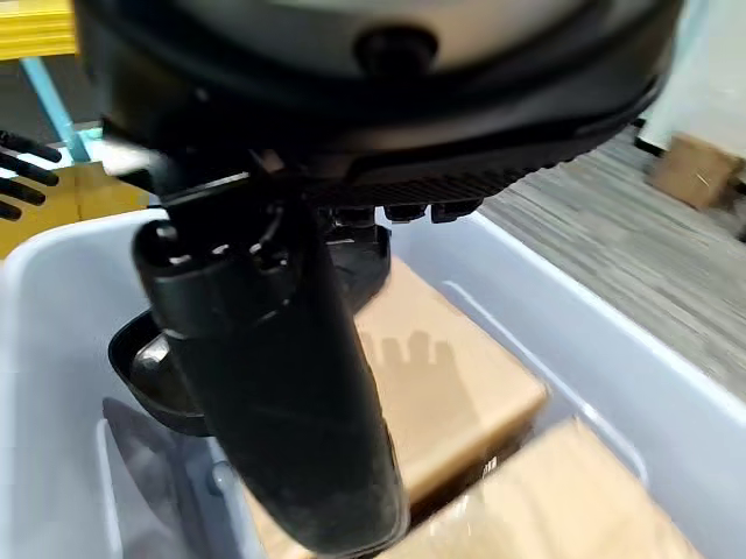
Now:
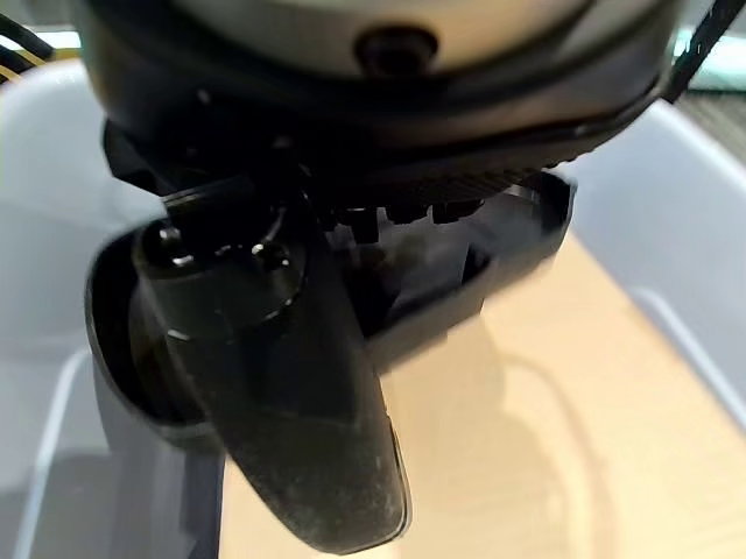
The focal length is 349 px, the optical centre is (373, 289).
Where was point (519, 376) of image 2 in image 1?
[381, 348]
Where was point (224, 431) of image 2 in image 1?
on the gripper
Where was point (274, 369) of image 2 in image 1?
on the gripper
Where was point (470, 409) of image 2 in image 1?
hidden
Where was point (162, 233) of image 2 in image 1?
on the gripper
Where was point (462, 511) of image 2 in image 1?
hidden
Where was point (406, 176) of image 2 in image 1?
on the gripper
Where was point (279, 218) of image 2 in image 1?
on the gripper
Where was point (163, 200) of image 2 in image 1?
on the gripper
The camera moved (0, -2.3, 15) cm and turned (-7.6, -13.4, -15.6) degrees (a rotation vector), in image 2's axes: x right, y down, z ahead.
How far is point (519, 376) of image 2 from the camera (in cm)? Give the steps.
In image 1: (381, 348)
Lens distortion: small
Without the rotation = (381, 348) rotated by (7.6, 13.4, 15.6) degrees = (453, 314)
Shift in x = 453 − 519 = -66 px
Pixels from centre = 453 − 373 = 80 px
Depth = (focal length × move right − pixels from centre × move ahead) ÷ shift = (349 × 0 − 80 × 15) ÷ (-66) = (0 − 1200) ÷ (-66) = -1200 ÷ (-66) = 18.2 cm
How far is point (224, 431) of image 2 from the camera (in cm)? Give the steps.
In image 1: it moves with the camera, so can't triangulate
Depth by eye ≈ 6.7 cm
